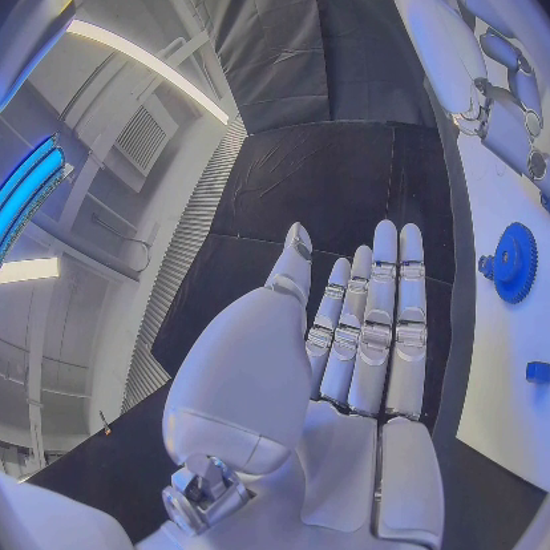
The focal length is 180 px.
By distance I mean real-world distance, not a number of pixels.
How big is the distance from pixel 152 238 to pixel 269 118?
1340 mm

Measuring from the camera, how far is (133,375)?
1.184m

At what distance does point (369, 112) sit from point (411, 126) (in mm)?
274

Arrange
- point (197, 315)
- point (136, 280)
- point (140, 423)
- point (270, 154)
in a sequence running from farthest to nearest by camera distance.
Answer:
point (136, 280), point (270, 154), point (197, 315), point (140, 423)

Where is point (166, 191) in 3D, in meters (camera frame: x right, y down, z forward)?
(-1.100, -0.693, 1.597)

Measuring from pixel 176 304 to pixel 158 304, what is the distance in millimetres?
399

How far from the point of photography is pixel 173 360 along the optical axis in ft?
2.756

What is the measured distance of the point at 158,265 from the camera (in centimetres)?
140.0

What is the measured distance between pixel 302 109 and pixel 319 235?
2.575ft

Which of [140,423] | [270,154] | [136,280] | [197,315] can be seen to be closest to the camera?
[140,423]

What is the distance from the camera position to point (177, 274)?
125.7cm

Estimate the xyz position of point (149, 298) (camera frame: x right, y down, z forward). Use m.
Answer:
(-1.087, 0.140, 1.341)

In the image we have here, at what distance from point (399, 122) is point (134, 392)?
252.7cm

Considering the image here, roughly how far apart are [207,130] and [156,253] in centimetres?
121.6

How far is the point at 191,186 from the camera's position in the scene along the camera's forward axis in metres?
1.575

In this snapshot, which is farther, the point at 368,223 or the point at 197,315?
the point at 197,315

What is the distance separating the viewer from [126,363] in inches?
49.67

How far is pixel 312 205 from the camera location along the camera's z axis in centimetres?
86.0

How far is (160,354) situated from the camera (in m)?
0.896

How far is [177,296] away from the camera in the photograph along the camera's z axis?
1042 mm

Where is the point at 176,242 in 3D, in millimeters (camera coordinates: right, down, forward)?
(-825, -229, 1378)

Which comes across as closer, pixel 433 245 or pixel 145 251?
pixel 433 245
